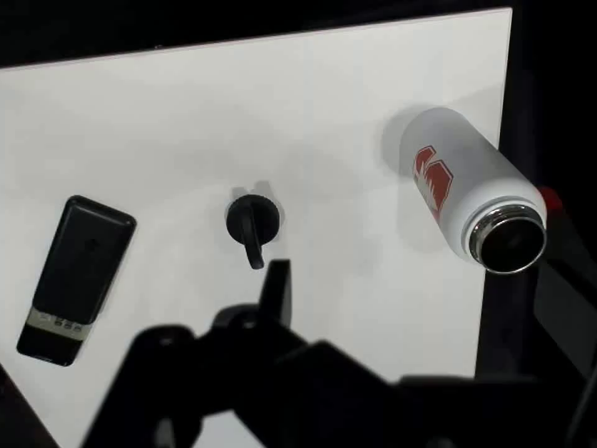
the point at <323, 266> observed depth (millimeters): 675
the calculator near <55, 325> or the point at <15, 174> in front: point at <15, 174>
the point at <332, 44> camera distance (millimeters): 509
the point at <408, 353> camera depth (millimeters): 785
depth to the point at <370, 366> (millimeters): 798
